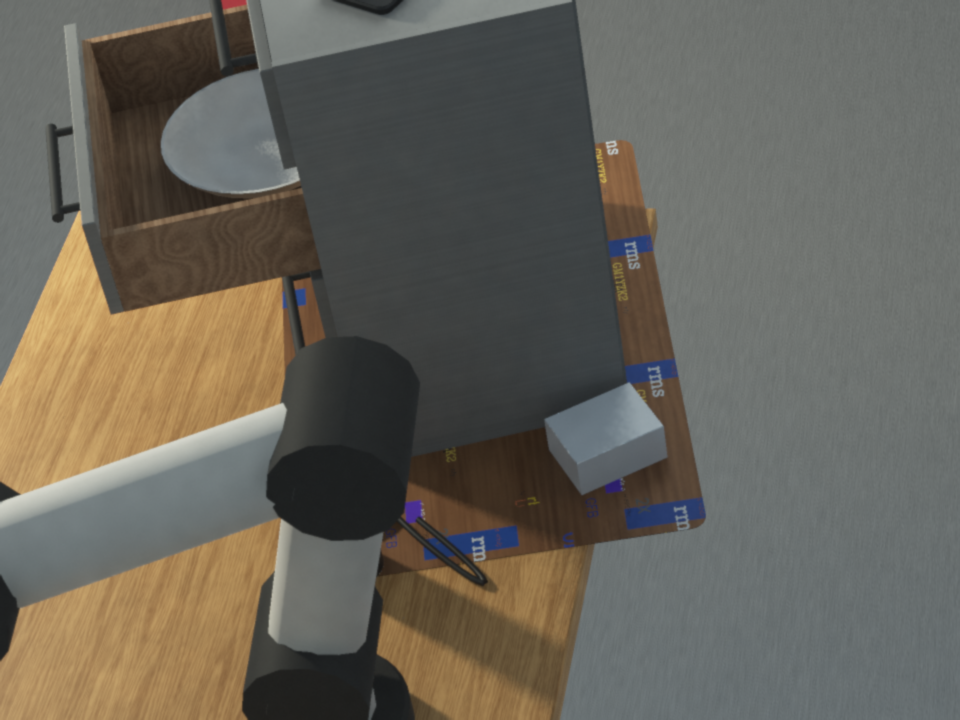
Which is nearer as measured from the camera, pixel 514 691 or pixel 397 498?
pixel 397 498

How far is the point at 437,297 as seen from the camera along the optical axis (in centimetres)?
223.5

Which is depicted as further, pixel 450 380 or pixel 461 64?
pixel 450 380

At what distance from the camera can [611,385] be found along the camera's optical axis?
7.699 ft

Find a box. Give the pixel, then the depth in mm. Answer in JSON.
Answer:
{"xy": [606, 438], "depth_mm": 2286}

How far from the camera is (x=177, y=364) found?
250.5 cm

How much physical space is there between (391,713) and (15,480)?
20.73 inches

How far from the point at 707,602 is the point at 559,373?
105.4 centimetres

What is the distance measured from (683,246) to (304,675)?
193.9cm

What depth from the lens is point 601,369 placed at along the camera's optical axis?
91.75 inches

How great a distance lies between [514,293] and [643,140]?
181.9 centimetres

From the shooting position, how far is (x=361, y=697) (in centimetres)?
200.7

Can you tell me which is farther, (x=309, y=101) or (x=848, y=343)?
(x=848, y=343)

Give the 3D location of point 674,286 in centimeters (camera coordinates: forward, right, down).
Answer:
(376.4, 29.6, -11.2)

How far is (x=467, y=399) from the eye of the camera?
2.326 metres

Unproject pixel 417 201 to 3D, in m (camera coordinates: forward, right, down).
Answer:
(2.157, -0.054, -0.138)

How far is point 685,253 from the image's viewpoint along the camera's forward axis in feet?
12.516

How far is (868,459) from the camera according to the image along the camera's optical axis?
3.452 meters
